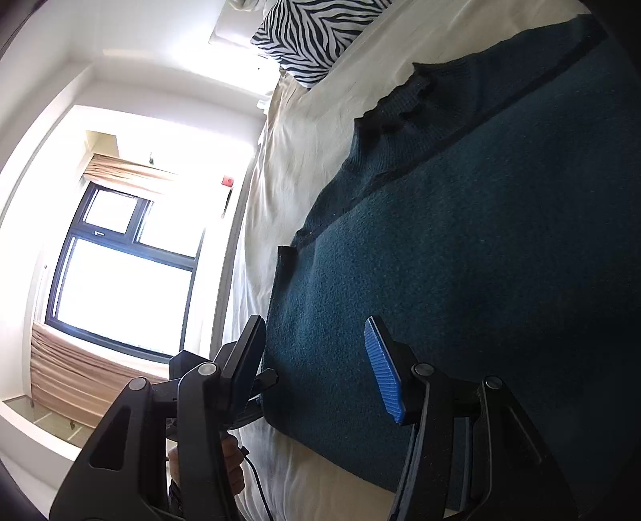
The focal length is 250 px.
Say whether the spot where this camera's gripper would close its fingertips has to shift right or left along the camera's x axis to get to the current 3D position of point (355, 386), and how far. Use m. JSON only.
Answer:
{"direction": "right", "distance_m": 0.025}

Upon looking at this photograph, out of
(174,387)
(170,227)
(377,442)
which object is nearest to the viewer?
(174,387)

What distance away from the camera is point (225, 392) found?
0.224 feet

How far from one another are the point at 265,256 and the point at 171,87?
1.879 m

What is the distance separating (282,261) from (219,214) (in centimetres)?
198.9

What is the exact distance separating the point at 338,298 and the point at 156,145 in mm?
2093

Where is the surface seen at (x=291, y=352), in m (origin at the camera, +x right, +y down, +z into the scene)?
(-0.024, 0.094, 0.231)

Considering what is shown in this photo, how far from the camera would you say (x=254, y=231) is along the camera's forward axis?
50.7 cm

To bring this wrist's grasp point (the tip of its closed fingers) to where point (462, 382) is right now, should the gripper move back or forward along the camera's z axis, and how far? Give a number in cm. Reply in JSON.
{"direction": "back", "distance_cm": 6.2}

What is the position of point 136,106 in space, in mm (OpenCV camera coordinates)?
(-1316, -1102, 1200)

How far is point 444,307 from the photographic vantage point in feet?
0.352

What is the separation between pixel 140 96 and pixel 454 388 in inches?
85.68

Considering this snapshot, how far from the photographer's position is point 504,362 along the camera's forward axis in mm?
73

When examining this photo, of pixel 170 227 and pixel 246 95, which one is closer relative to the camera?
pixel 246 95

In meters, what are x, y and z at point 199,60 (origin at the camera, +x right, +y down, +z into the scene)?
(-0.805, -1.359, 1.166)

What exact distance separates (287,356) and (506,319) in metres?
0.205

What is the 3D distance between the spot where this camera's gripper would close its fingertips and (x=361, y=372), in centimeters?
5.1

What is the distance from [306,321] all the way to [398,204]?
13.0 cm

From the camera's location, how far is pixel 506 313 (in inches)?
3.10

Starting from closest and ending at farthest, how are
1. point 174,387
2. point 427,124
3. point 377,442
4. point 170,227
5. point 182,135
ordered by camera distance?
point 174,387 → point 377,442 → point 427,124 → point 182,135 → point 170,227

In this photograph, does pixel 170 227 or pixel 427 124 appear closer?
pixel 427 124

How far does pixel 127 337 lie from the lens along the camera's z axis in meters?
1.515

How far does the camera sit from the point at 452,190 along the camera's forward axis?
116 mm

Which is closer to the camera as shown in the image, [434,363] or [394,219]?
[434,363]

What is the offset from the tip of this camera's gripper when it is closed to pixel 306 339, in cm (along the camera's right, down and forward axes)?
(-0.9, 3.6, 8.2)

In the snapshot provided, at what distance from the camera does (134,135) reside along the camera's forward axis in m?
1.382

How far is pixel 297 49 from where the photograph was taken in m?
0.421
